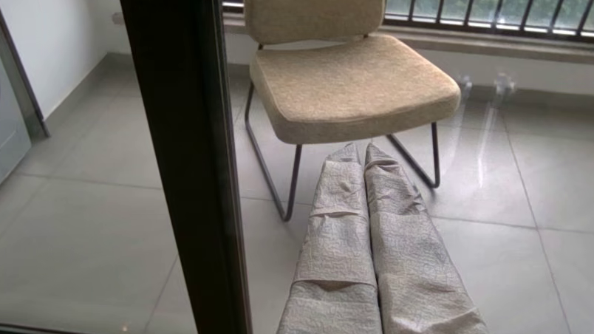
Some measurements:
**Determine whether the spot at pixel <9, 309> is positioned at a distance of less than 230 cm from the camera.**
yep

